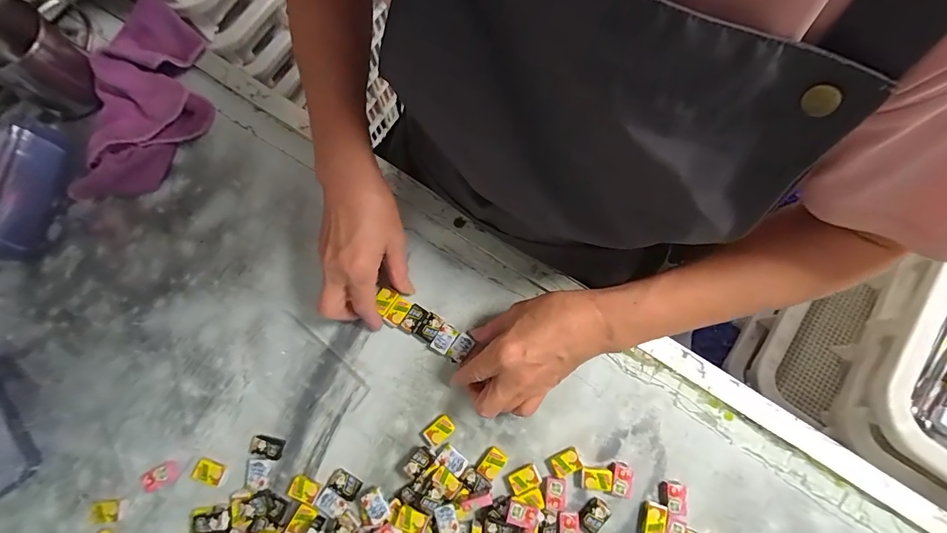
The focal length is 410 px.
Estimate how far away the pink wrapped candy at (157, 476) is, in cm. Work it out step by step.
Opposite edges: (141, 486), (178, 466)
Real span ≈ 3.8 cm
Span in the image = √((178 − 141)² + (486 − 466)²) = 42 px
Depth = focal length × real span / span in the image = 410 × 3.8 / 42 = 37.1 cm
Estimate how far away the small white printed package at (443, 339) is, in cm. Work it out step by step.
Opposite edges: (452, 326), (435, 351)
Real span ≈ 2.9 cm
Span in the image = √((452 − 435)² + (351 − 326)²) = 30 px
Depth = focal length × real span / span in the image = 410 × 2.9 / 30 = 39.6 cm
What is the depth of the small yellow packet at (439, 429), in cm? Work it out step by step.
Opposite edges: (425, 442), (451, 419)
Real span ≈ 3.2 cm
Span in the image = √((451 − 425)² + (442 − 419)²) = 35 px
Depth = focal length × real span / span in the image = 410 × 3.2 / 35 = 37.5 cm
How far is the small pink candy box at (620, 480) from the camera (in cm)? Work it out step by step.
Opposite edges: (621, 462), (622, 497)
Real span ≈ 3.1 cm
Span in the image = √((622 − 621)² + (497 − 462)²) = 35 px
Depth = focal length × real span / span in the image = 410 × 3.1 / 35 = 36.3 cm
